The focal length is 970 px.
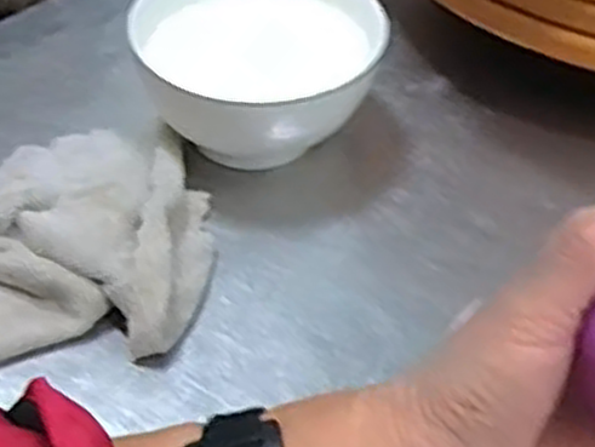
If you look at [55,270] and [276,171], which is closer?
[55,270]

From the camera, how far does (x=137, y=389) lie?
0.448 metres

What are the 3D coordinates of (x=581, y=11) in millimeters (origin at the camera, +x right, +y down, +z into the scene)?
(152, -114, 560)

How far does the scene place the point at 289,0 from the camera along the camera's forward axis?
570 millimetres

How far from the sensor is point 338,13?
1.887 ft

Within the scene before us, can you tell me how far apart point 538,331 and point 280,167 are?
0.289 meters

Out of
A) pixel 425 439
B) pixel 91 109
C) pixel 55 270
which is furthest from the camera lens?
pixel 91 109

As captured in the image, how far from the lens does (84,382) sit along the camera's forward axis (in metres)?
0.443

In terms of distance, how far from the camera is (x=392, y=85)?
24.15 inches

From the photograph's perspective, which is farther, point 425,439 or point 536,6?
point 536,6

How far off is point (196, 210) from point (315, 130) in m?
0.079

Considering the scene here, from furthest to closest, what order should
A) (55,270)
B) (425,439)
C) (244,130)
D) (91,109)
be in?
(91,109), (244,130), (55,270), (425,439)

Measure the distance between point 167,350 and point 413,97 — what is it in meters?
0.247

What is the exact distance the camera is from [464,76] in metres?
0.731

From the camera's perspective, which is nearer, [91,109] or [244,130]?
[244,130]

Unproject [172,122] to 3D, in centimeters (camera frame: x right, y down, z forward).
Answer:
(-7.3, -5.9, 56.5)

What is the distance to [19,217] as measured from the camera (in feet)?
1.534

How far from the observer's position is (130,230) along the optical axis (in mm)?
472

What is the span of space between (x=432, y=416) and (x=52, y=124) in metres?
0.342

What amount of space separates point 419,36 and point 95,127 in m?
0.263

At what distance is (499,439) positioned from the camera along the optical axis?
31.2 cm

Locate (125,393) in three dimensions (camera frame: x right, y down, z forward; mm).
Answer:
(-81, 80, 446)

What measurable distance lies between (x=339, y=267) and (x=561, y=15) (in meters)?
0.192
